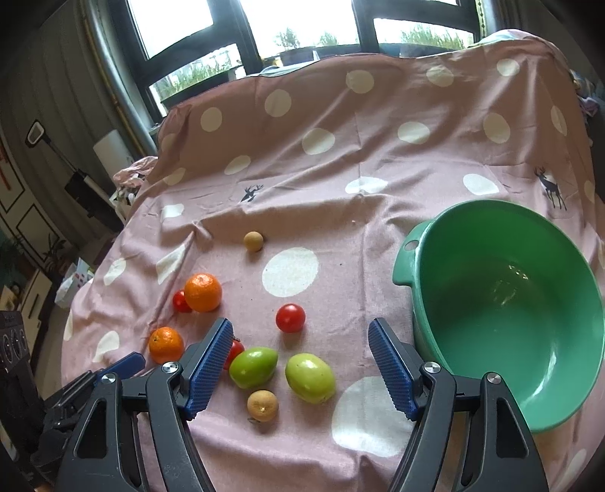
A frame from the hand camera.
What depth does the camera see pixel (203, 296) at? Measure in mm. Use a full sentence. The estimated depth of pixel (203, 296) from the camera is 238 millimetres.
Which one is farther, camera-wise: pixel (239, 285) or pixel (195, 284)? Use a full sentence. Between pixel (239, 285) and pixel (195, 284), the object deeper in the scene is pixel (239, 285).
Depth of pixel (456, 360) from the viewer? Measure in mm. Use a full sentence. Looking through the camera, pixel (456, 360) is about 156 millimetres away.
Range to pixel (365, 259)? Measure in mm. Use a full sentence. The camera sees pixel (365, 259) at a depth of 231 millimetres.
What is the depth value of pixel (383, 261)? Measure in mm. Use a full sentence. The range from the camera to pixel (383, 261) is 218 millimetres.
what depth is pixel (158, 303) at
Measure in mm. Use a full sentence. The depth at pixel (158, 303) is 247 millimetres.
